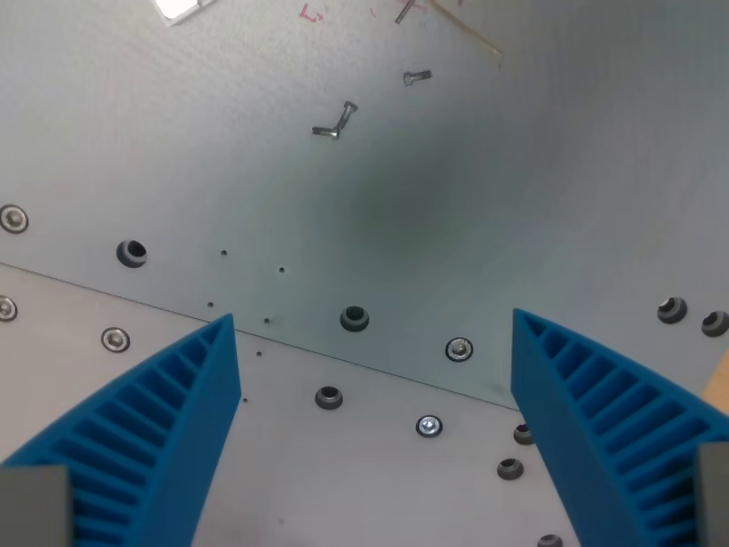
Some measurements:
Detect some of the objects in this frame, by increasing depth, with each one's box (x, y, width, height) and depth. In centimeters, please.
1. small metal screw: [403, 71, 29, 16]; 37.3 cm
2. small metal screw: [312, 126, 27, 14]; 38.5 cm
3. small metal screw: [0, 205, 28, 30]; 40.8 cm
4. small metal screw: [0, 295, 17, 28]; 43.0 cm
5. small metal screw: [101, 327, 29, 26]; 43.7 cm
6. small metal screw: [445, 337, 28, 25]; 43.7 cm
7. small metal screw: [416, 415, 27, 23]; 45.8 cm

